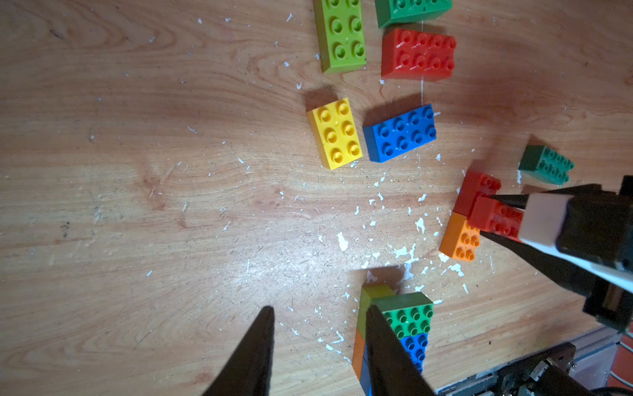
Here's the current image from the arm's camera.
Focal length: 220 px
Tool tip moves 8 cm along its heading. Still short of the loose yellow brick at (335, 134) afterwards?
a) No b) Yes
b)
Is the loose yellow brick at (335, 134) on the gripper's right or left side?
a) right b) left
a)
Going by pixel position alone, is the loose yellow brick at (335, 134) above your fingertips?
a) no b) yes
b)
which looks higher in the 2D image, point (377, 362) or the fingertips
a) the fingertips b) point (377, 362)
a)
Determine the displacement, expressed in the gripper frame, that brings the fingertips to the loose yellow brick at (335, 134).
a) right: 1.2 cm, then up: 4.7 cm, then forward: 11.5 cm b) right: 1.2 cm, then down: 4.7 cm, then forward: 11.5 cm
a)
